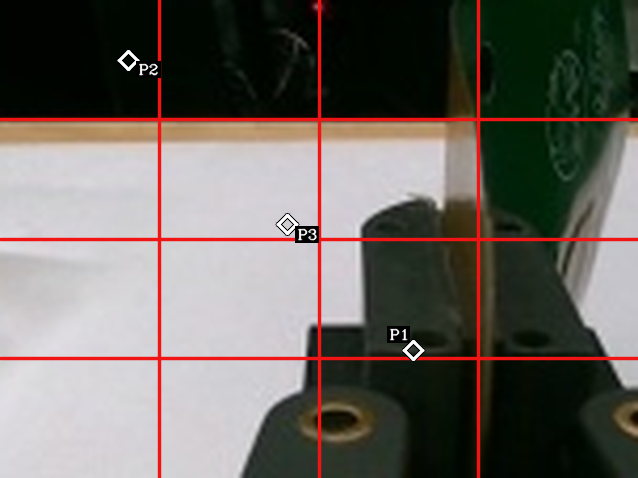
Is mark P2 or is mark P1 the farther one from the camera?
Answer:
mark P2
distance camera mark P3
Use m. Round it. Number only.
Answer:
0.47
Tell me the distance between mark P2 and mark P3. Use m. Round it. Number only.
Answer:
1.24
